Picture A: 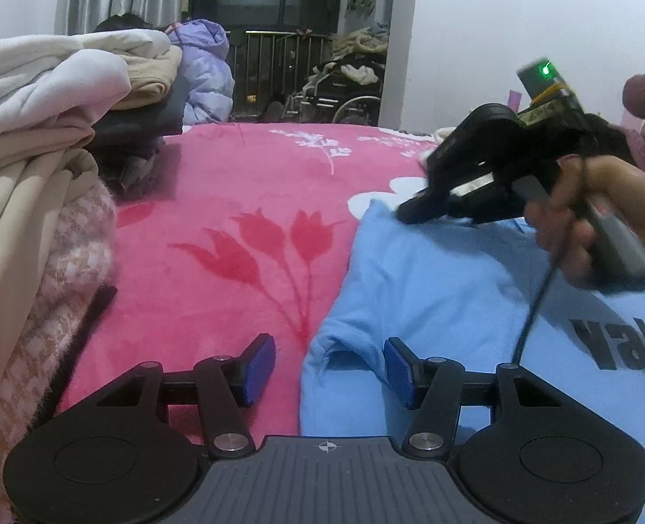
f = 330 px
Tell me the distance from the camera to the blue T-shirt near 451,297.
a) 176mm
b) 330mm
a)
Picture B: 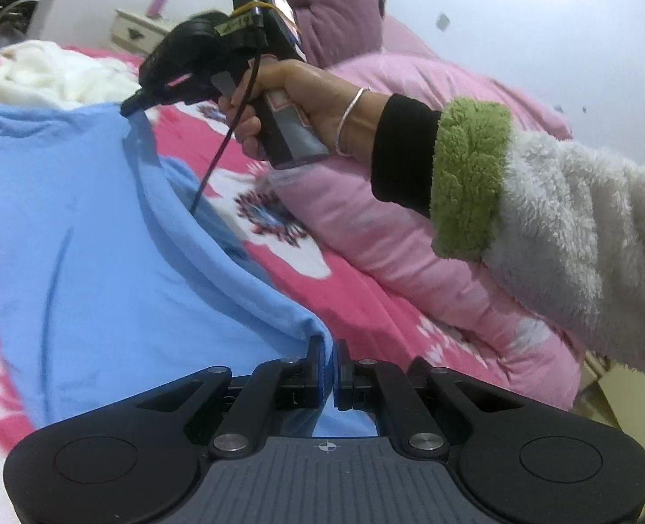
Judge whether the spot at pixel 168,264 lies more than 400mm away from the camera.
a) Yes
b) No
b)
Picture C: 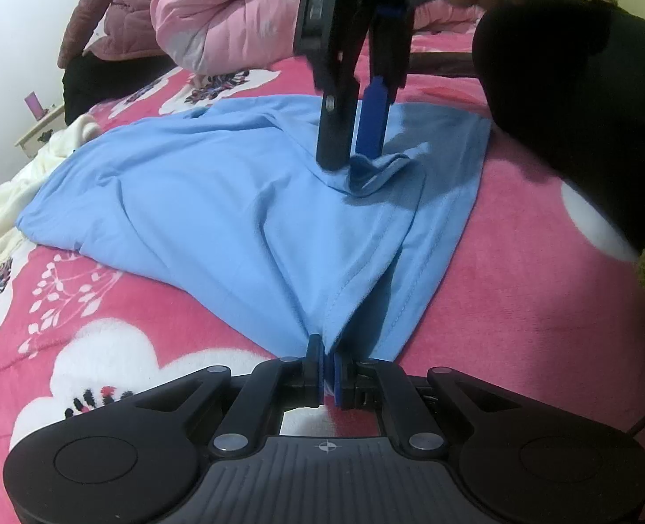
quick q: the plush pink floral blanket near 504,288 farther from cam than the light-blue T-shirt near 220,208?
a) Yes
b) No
b)
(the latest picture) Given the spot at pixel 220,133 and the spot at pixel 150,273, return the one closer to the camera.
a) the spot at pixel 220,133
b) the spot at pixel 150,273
b)
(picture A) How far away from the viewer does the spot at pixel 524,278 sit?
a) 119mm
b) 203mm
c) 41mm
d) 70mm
b)
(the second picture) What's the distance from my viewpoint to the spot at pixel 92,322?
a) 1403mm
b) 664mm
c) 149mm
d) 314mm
c)
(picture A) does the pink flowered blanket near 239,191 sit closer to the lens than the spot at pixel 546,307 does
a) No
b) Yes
a)
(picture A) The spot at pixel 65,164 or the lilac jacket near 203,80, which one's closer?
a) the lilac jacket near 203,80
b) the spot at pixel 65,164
b)
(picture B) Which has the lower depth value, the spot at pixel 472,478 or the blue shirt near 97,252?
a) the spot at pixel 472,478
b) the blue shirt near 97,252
a)
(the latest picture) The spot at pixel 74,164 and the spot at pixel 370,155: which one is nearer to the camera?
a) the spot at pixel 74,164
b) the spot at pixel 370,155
b)
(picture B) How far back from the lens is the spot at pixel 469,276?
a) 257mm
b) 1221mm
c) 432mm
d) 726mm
c)
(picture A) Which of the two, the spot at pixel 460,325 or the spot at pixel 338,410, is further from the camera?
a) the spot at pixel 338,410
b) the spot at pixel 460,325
b)
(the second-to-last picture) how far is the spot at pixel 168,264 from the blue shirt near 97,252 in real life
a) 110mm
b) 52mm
b)
